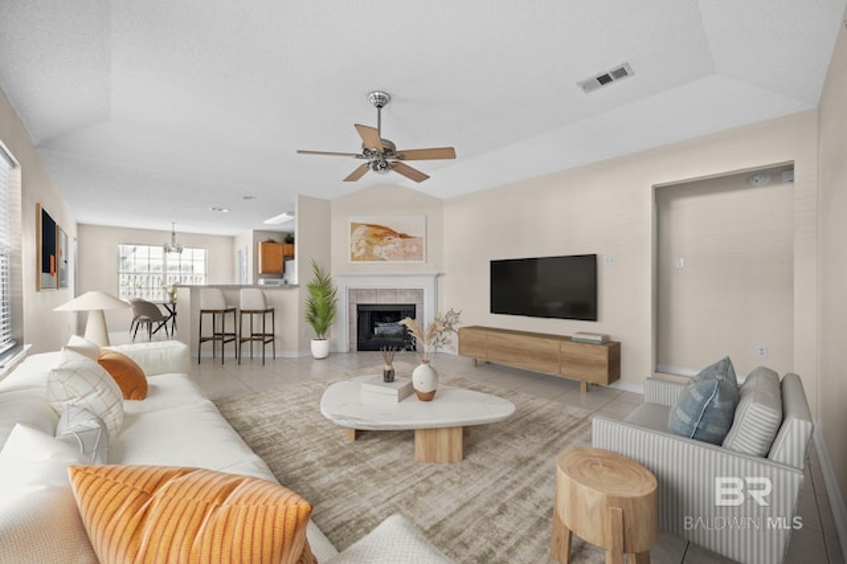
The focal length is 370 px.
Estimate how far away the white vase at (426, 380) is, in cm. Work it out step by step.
Endpoints: (424, 359), (424, 401)
Real size ≈ 28.9 cm
Apparent size = 401 − 359 = 42 px
Distance = focal length × real size / apparent size = 370 × 28.9 / 42 = 254.6 cm
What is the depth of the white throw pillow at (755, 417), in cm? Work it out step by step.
Endpoints: (772, 370), (745, 454)
Real size ≈ 34.5 cm
Apparent size = √((772 − 745)² + (454 − 370)²) = 88 px
Distance = focal length × real size / apparent size = 370 × 34.5 / 88 = 145.1 cm
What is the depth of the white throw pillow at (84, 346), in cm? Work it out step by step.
Endpoints: (67, 340), (99, 353)
Real size ≈ 21.5 cm
Apparent size = √((99 − 67)² + (353 − 340)²) = 35 px
Distance = focal length × real size / apparent size = 370 × 21.5 / 35 = 227.3 cm
